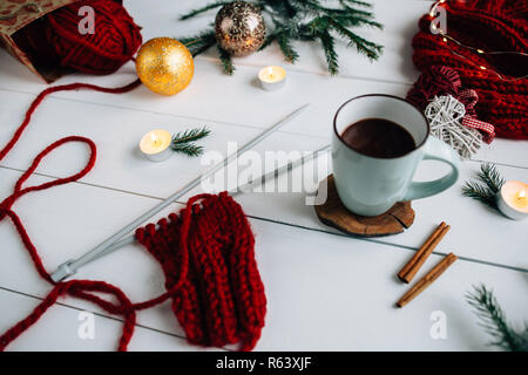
Question: Now determine: the round wooden coaster or the light blue mug, which is farther from the camera?
Answer: the round wooden coaster

Question: Is the red knitted piece located at x=210, y=271 at a shallower depth than the point at x=522, y=40?
Answer: yes

Question: Kindly provide the distance between the round wooden coaster located at x=360, y=222 and the light blue mug located at x=386, y=172. Use inches.
Answer: 3.3 inches

Question: How far apart, point to point, are the cinnamon stick located at x=427, y=280 and the red knitted piece located at x=210, y=271? Use inches.
Answer: 7.8 inches

Question: The point at x=522, y=40 from the point at x=101, y=195, distance? Use inches.
Answer: 20.7 inches

Question: Give an estimate of the distance between the point at x=255, y=108 and the point at x=180, y=275. Use inches.
Answer: 9.7 inches

Question: The point at x=180, y=275 and the point at x=101, y=195: which is further from the camera?
Answer: the point at x=101, y=195

